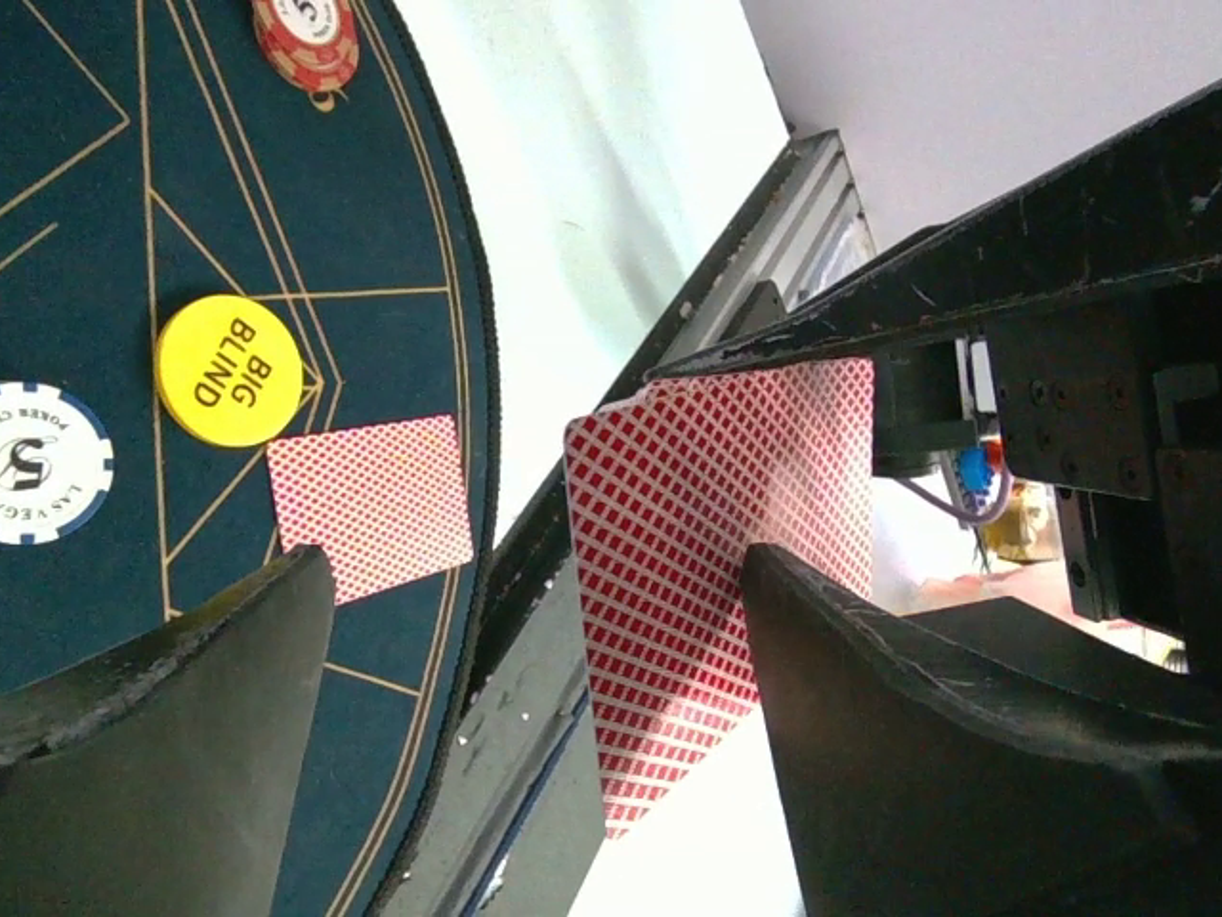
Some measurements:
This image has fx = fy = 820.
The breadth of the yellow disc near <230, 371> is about 48 millimeters.
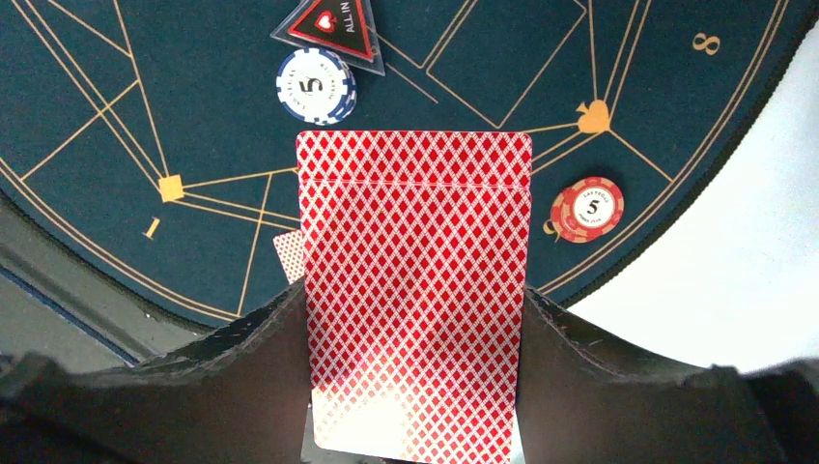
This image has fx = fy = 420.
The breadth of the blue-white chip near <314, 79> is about 43 millimeters.
